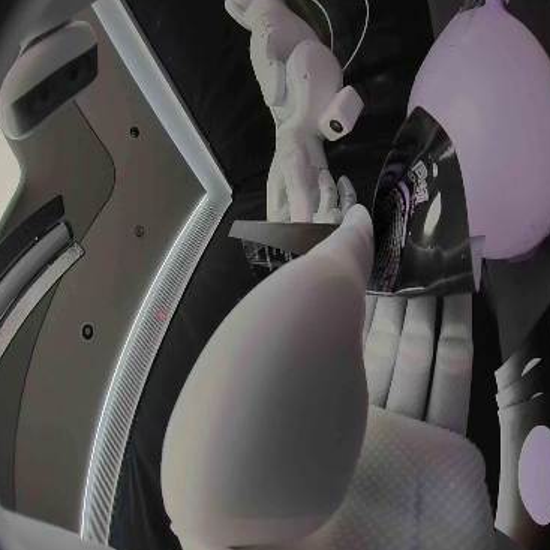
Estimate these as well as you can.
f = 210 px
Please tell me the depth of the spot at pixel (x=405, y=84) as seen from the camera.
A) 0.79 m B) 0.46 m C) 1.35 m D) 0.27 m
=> A
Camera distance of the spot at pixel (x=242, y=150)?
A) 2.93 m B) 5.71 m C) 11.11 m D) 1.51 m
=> D
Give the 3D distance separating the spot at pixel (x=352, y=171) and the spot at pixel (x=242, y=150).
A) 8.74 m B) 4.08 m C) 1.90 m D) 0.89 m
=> D
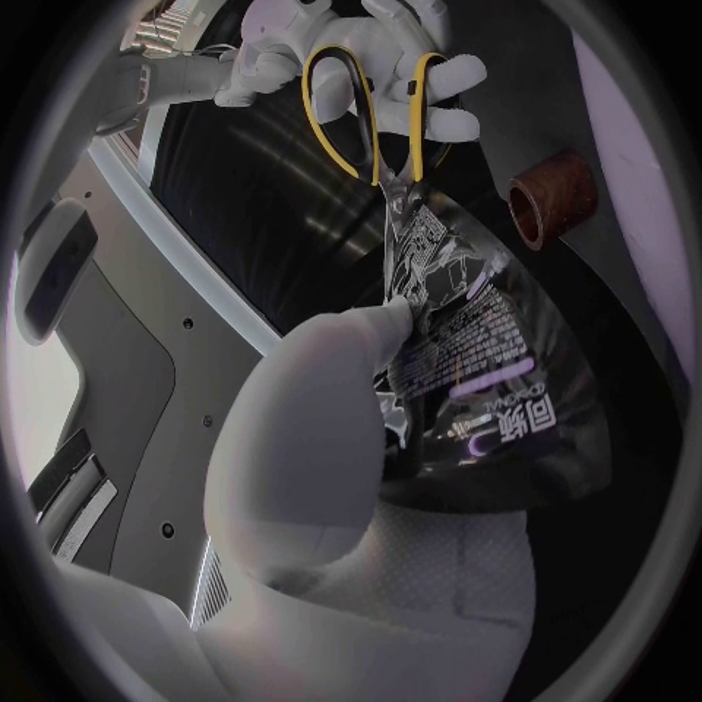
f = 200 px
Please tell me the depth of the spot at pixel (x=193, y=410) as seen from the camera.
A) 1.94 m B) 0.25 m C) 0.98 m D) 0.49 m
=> C
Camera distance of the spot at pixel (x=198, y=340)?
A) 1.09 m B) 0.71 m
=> A
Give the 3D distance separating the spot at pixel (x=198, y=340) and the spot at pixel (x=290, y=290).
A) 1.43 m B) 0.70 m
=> B
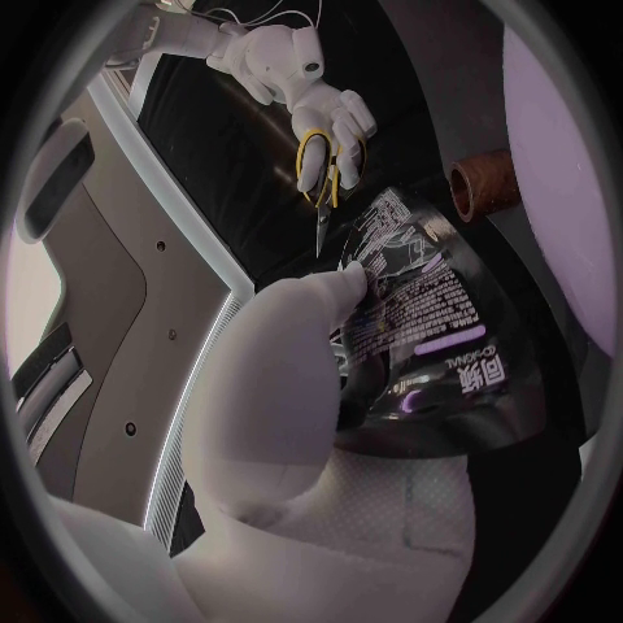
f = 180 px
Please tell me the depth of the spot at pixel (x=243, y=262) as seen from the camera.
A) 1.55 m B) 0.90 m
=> A
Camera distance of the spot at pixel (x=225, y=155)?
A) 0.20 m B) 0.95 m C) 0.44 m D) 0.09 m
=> B
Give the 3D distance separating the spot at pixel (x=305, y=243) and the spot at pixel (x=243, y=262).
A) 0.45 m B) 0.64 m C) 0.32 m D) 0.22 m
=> B
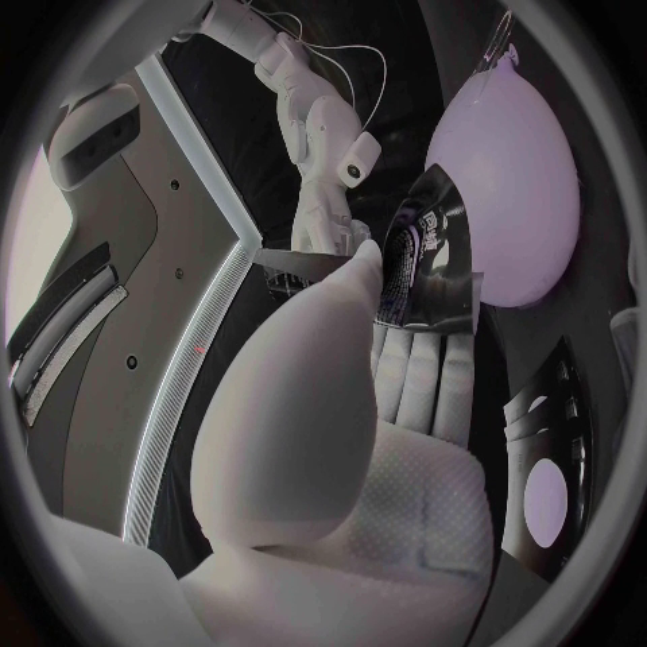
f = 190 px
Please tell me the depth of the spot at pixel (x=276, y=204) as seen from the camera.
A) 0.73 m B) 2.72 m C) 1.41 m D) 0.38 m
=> C
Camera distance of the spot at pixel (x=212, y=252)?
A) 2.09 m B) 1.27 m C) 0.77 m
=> B
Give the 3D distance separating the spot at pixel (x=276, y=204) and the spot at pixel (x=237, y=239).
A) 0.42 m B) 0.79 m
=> A
